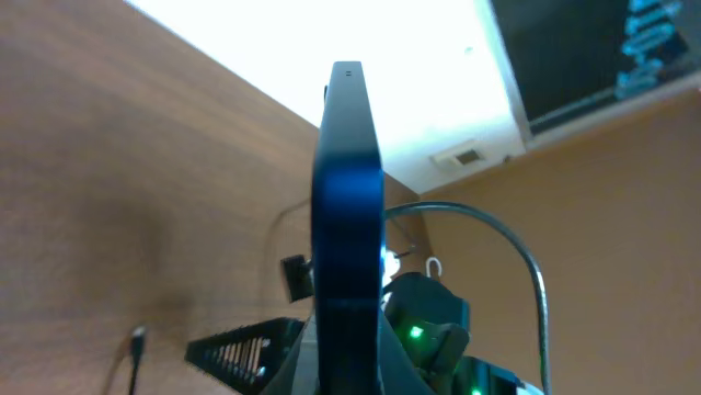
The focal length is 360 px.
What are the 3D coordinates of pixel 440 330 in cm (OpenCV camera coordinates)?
(7.1, 10.5, 28.1)

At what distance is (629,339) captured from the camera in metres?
0.806

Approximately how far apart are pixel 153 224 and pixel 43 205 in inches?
3.78

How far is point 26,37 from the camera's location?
1.093 feet

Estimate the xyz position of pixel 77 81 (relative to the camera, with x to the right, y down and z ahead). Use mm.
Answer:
(-279, -118, 358)

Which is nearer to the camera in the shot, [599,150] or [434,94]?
[434,94]

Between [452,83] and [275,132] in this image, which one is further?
[452,83]

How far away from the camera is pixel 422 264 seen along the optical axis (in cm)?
101.7

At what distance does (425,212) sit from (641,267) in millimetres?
580

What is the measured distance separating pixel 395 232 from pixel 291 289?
62.6 centimetres

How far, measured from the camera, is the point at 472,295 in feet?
3.418

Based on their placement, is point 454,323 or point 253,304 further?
point 253,304

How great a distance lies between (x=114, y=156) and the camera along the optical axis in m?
0.365

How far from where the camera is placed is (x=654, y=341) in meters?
0.781

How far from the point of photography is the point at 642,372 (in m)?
0.781

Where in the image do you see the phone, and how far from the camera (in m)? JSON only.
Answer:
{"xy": [348, 209], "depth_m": 0.056}

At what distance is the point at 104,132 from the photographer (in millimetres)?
365

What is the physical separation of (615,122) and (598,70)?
0.183 m
